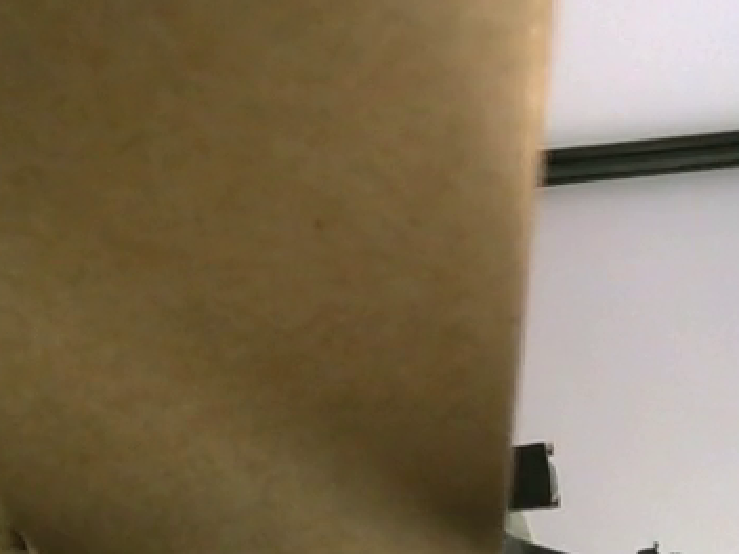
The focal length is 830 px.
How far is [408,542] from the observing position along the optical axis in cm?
5.5

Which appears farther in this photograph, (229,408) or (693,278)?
(693,278)

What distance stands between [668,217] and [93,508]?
869 millimetres

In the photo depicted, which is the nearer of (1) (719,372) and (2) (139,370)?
(2) (139,370)

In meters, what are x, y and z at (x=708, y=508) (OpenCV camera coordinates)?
(0.306, 0.209, 0.728)

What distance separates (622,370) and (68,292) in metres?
0.80

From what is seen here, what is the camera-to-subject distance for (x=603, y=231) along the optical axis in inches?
33.68

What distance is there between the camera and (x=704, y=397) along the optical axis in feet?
2.53

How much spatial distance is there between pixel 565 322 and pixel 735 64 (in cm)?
28.7

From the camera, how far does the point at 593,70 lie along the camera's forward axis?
0.76 m

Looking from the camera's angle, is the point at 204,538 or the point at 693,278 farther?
the point at 693,278

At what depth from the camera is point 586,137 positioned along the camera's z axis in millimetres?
858

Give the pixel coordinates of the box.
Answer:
[164, 173]

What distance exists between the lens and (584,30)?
0.70 m

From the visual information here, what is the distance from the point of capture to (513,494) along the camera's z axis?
291 millimetres

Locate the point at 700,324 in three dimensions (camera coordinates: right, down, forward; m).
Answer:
(0.325, 0.047, 0.801)

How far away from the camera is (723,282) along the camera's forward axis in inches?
32.06
